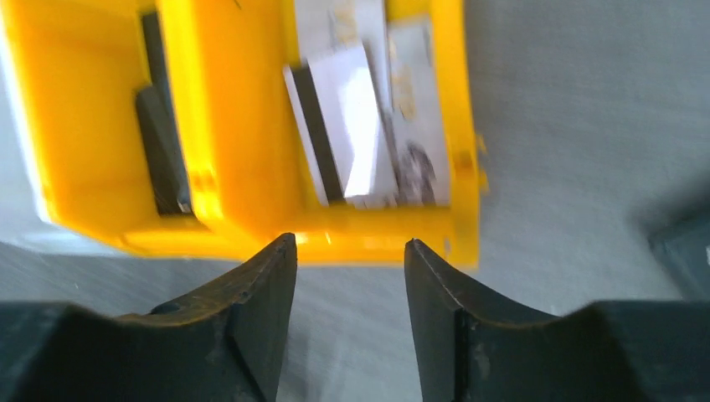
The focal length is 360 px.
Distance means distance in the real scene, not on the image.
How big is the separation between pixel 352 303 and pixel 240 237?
0.10 meters

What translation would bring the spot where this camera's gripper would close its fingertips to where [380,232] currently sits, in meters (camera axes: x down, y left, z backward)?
(-0.001, -0.015, -0.036)

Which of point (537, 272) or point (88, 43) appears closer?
point (537, 272)

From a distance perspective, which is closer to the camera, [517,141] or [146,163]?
[517,141]

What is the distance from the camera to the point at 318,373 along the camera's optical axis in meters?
0.27

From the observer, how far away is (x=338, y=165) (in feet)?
0.71

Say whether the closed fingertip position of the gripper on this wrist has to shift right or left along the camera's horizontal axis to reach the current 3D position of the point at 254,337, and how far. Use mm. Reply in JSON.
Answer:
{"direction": "left", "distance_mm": 21}

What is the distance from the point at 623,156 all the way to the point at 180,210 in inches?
10.67

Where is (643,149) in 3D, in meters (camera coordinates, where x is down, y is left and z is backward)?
(-0.025, -0.138, -0.172)

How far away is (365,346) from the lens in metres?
0.25

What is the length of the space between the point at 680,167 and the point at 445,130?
0.13 meters

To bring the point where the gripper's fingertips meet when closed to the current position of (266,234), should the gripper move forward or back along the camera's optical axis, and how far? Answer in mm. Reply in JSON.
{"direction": "forward", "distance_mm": 45}

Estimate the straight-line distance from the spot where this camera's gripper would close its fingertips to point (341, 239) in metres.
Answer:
0.04

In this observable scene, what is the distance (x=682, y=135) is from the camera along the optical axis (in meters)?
0.17

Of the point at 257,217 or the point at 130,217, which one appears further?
the point at 130,217

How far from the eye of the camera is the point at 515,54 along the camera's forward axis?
0.18 m

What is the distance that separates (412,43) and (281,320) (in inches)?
6.02

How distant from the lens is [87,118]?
22.3cm

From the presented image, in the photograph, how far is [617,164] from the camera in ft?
0.58

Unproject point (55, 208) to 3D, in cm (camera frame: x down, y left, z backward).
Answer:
(0.3, 17.6, -21.0)

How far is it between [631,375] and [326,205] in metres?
0.20

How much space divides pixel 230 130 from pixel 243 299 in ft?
0.37

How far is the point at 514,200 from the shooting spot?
197mm

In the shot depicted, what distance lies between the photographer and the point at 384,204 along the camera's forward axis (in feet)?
0.70

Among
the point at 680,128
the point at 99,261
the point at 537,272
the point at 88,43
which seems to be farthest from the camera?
the point at 99,261

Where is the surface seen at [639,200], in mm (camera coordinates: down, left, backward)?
(-1, -139, -177)

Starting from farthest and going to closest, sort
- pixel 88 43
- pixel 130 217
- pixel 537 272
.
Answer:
1. pixel 130 217
2. pixel 88 43
3. pixel 537 272
